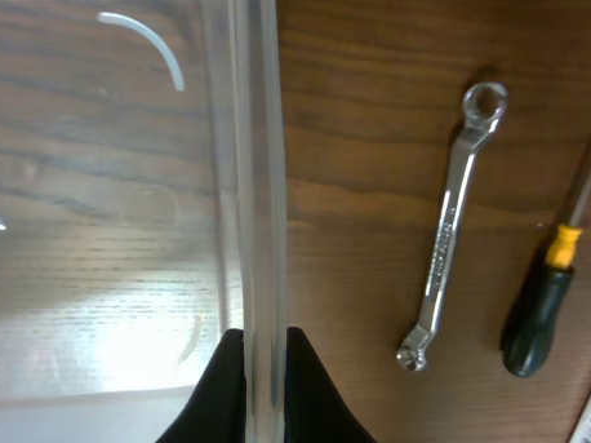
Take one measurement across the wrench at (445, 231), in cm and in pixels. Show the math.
Real span ≈ 16.5 cm
Edge pixels: (404, 366), (491, 83)
Span in pixels = √((491 − 404)² + (366 − 83)²) = 296 px
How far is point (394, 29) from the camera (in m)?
0.180
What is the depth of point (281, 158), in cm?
19.5
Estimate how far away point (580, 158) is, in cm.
22.0
